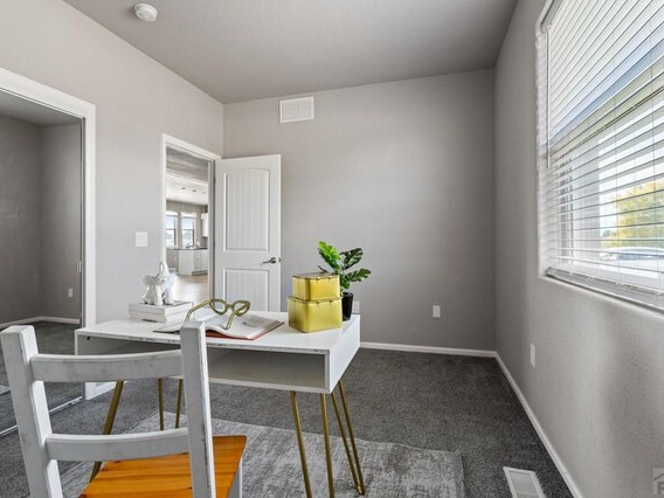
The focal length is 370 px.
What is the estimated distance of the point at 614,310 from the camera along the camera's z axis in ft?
4.13

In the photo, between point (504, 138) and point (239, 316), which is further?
point (504, 138)

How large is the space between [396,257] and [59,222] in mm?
2823

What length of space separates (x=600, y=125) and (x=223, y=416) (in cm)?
242

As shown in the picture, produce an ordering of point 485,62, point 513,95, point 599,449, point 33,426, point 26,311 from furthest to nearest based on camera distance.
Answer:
point 485,62, point 513,95, point 26,311, point 599,449, point 33,426

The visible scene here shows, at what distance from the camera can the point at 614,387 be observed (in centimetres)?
126

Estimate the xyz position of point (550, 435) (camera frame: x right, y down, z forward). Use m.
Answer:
(1.09, 0.93, 1.88)

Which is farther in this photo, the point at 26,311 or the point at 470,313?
the point at 470,313

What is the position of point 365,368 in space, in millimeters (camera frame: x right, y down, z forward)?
(284, 1028, 3190)

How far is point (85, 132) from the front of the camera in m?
2.58

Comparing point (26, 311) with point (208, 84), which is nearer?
point (26, 311)

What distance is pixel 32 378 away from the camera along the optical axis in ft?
2.13

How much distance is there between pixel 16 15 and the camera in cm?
214

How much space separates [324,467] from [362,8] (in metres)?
2.85

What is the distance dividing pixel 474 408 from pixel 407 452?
29.5 inches

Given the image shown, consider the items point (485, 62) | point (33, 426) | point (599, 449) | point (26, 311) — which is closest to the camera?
point (33, 426)

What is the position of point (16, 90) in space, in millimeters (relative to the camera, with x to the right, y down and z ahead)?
(-1860, -935, 2154)

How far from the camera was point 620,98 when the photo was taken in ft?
4.29

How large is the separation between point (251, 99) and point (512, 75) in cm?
267

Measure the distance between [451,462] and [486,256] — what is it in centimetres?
217

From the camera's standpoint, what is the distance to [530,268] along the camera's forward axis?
91.2 inches

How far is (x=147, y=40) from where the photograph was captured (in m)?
2.91

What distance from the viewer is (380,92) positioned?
380 cm
